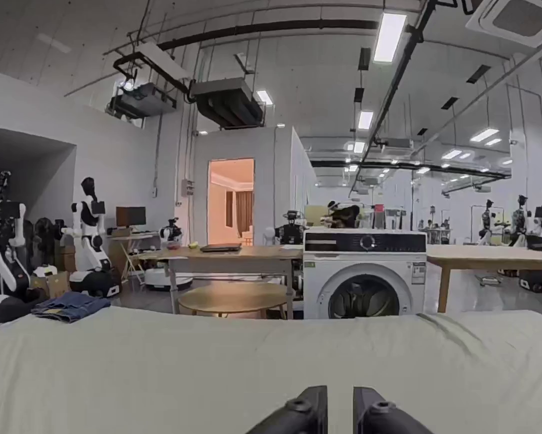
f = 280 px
From the camera's viewpoint, the closer of the spot at (151, 58) and the spot at (346, 135) is the spot at (151, 58).
Seen from the camera, the spot at (434, 235) lies at a depth of 6.48 m.
The distance between the camera and the spot at (278, 93) comes out to 8.55 m.
The spot at (160, 168) has a depth from the camera of 6.14 m.
The range from the camera to the spot at (450, 158) is 7.07 m.
The distance separating the spot at (346, 135) and the spot at (160, 168) is roughly 5.41 m.
The range from the camera to the spot at (463, 257) is 1.11 m.
